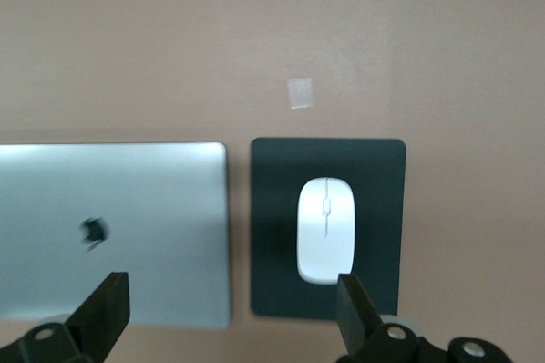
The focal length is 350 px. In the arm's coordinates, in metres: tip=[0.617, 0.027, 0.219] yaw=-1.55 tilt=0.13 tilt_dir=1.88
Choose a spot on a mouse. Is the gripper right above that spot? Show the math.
Mouse: pixel (324, 243)
Spot straight below the gripper: (273, 179)
Gap right in the image ≈ 0.055 m
Gap up in the image ≈ -0.064 m
Image right, in the arm's axes = (cos(yaw), sin(yaw)) = (cos(-1.55), sin(-1.55)) = (0.021, -1.000)
Image up, in the arm's axes = (-sin(yaw), cos(yaw)) = (1.000, 0.021)
Move = gap right × image right + gap up × image up = 0.055 × (0.021, -1.000) + (-0.064) × (1.000, 0.021) = (-0.063, -0.056) m
New position = tip + move = (0.617, 0.027) + (-0.063, -0.056) = (0.554, -0.029) m
Length of the move = √((-0.063)² + (-0.056)²) = 0.084 m
Lined up (within 0.02 m)? 0.084 ≥ 0.02, so no
